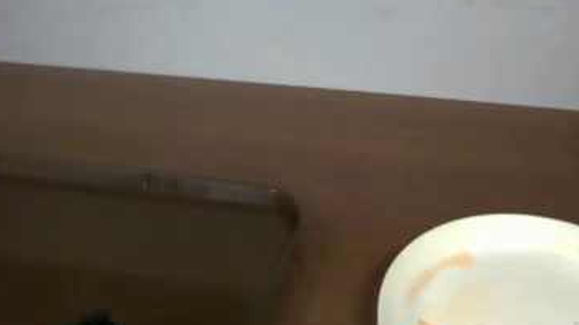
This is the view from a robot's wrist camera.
Quick check: how far is the spot at (519, 124) from the spot at (412, 4), in inches?
6.9in
please estimate depth for the spot at (88, 309)
I need it in inches.
13.8in
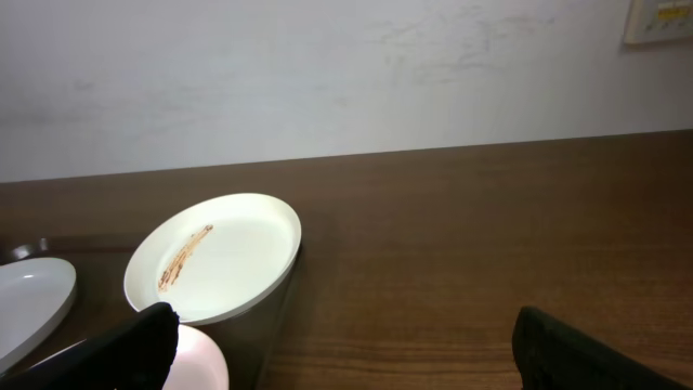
Quick check: how far is the spot at (600, 272) from the spot at (317, 171), in inches?
15.8in
please estimate depth for the spot at (317, 171)
I need it in inches.
23.0in
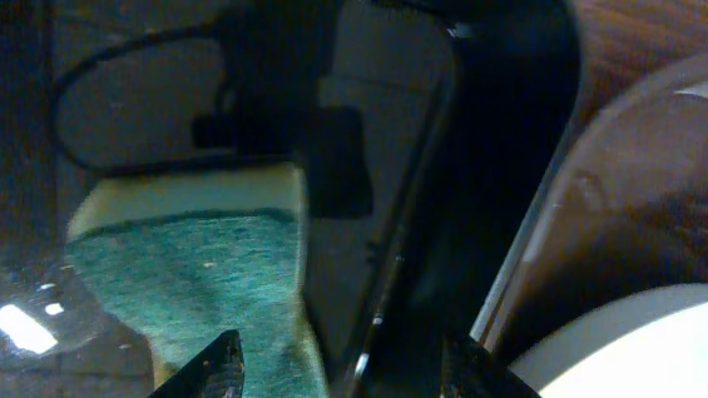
Quick check: how far is the spot at (655, 61) from the spot at (255, 44), in inches?
4.9in
please estimate depth for the spot at (355, 306)
I need it in inches.
5.7in
